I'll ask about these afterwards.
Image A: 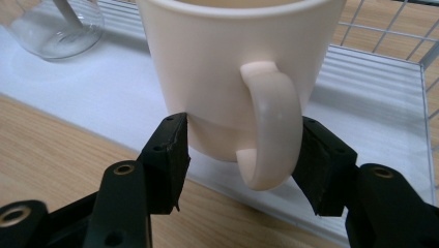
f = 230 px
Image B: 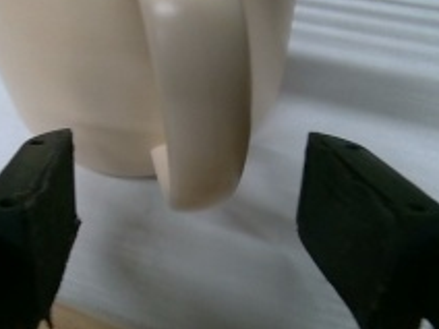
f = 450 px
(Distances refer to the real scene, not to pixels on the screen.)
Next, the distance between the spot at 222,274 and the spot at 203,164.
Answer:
~59 mm.
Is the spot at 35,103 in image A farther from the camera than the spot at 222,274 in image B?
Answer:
Yes.
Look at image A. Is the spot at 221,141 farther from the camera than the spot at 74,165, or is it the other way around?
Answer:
The spot at 74,165.
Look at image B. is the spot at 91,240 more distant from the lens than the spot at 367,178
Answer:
Yes.
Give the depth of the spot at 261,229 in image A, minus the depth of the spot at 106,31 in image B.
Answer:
57 mm.
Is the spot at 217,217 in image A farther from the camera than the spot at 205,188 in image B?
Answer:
Yes.
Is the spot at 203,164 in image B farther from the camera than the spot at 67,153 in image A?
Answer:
No.
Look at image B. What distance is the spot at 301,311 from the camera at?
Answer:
~112 mm.
